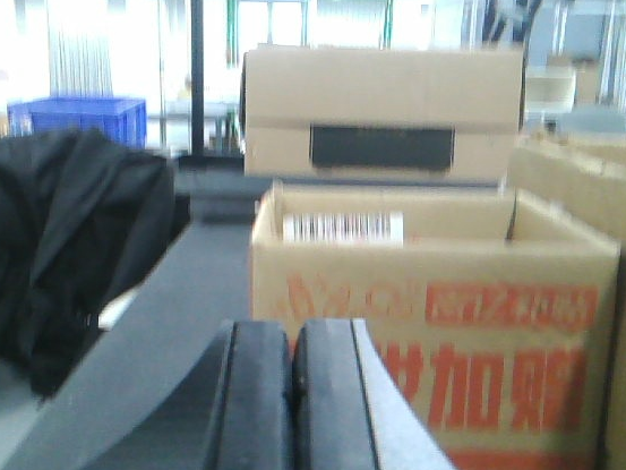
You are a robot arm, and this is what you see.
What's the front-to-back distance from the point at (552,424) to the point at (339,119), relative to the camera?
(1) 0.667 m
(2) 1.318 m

1

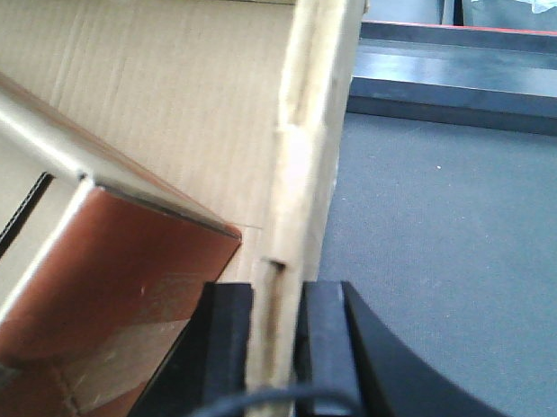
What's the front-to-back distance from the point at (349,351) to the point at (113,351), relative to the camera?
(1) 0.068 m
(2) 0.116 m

1

